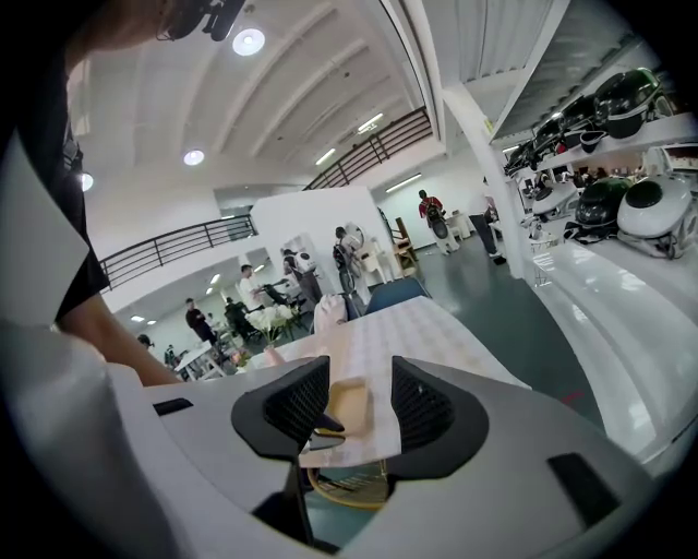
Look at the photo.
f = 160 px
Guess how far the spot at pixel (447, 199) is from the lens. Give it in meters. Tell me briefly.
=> Close to 4.30m.
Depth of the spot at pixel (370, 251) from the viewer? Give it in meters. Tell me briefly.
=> 3.18m, roughly.
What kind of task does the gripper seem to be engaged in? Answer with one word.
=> Grasping
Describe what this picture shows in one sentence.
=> A fisheye view shows a gripper with black jaws over a table with a checked cloth and a tan tray, in a large white room where several people stand in the background and rounded devices sit on shelves to the right.
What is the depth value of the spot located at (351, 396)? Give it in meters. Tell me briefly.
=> Looks like 0.39m.
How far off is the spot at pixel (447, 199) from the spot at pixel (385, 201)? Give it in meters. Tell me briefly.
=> Looks like 1.98m.
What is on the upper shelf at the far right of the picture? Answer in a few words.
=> Dark, rounded backpack-like devices
